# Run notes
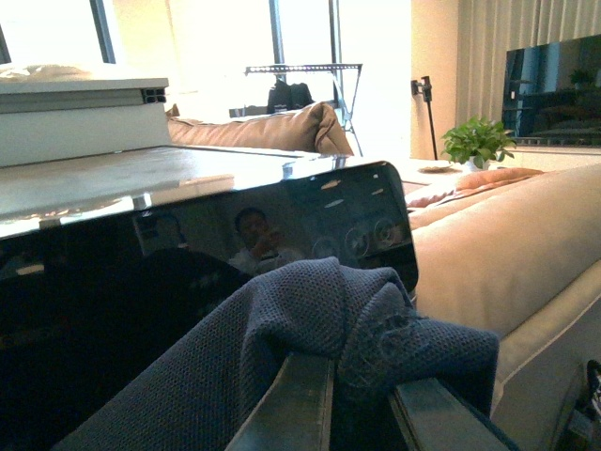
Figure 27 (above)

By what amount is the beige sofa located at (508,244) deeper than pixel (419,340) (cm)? 39.7 cm
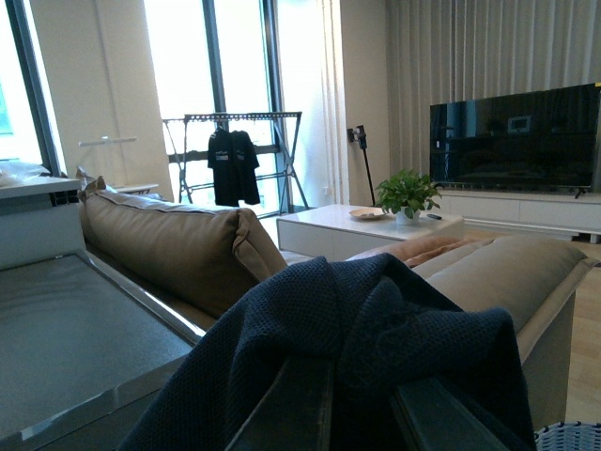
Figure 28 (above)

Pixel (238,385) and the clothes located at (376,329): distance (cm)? 3.2 cm
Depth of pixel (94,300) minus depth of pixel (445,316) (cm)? 33.3 cm
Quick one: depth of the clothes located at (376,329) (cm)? 7.6 cm
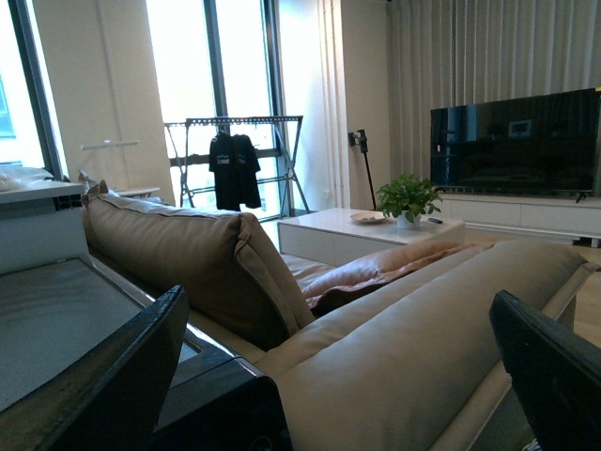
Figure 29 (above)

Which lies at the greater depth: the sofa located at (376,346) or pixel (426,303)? pixel (426,303)
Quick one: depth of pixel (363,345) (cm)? 52.5 cm
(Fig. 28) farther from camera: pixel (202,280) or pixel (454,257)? pixel (454,257)
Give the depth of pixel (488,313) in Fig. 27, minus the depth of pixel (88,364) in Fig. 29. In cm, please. 32.2 cm
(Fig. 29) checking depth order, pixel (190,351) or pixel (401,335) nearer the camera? pixel (190,351)
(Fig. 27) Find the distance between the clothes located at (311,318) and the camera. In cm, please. 8.1 cm
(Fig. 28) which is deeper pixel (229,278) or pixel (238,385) pixel (229,278)
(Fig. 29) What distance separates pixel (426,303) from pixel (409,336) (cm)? 11.2 cm
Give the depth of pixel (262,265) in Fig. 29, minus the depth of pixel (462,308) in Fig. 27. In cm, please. 27.3 cm
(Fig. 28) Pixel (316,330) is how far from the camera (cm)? 7.8 cm
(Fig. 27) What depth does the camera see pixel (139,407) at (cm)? 9.4 cm
